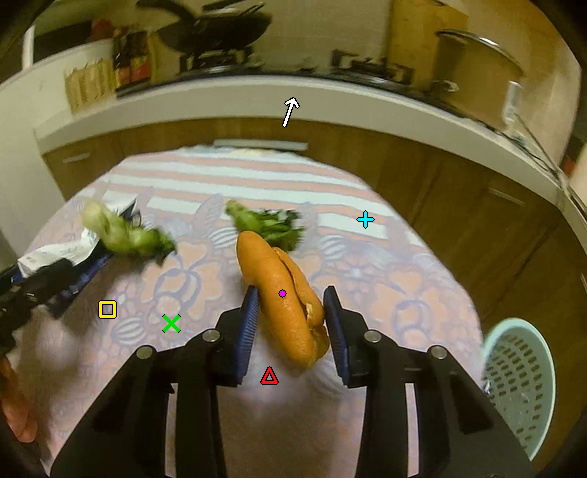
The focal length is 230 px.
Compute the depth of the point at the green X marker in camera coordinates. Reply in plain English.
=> Estimated at 14.5 cm.
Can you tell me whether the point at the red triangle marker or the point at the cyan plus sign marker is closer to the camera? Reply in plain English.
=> The point at the red triangle marker is in front.
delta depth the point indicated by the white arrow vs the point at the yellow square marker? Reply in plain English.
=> Close to 11.5 cm.
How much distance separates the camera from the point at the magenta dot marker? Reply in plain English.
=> Depth: 10.6 cm.
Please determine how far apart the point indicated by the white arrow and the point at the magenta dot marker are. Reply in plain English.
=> Estimated: 25.5 cm.
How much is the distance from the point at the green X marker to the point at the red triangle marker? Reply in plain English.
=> That's roughly 8.3 cm.
